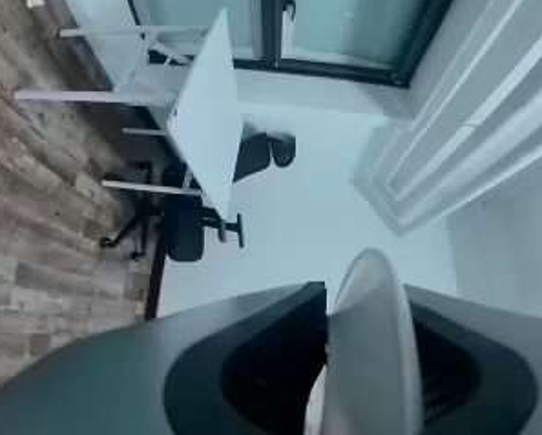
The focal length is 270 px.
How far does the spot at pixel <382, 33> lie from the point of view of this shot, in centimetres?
115.4

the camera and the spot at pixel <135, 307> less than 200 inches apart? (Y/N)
Y

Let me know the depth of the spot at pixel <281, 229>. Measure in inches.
84.9

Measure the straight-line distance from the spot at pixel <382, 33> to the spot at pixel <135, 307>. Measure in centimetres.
238.1

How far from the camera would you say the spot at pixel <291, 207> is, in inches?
86.7

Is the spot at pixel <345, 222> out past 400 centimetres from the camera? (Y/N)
N

